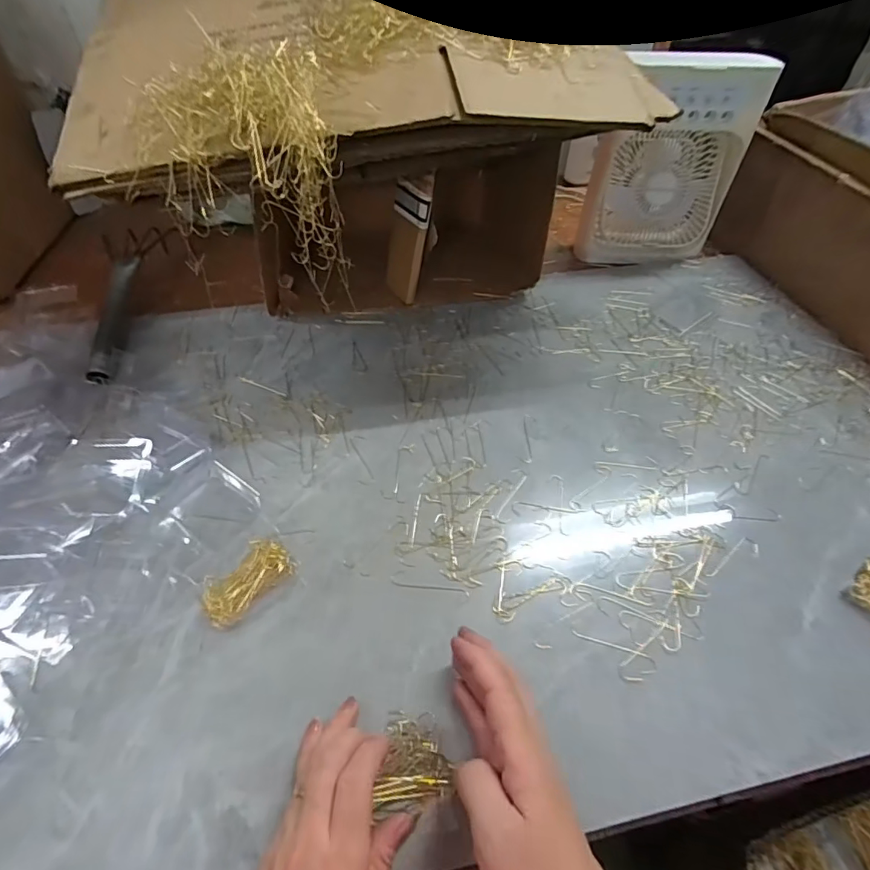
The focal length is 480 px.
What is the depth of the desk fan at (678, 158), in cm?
68.7
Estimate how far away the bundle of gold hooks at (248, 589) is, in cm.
38.7
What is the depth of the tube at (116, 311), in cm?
57.2
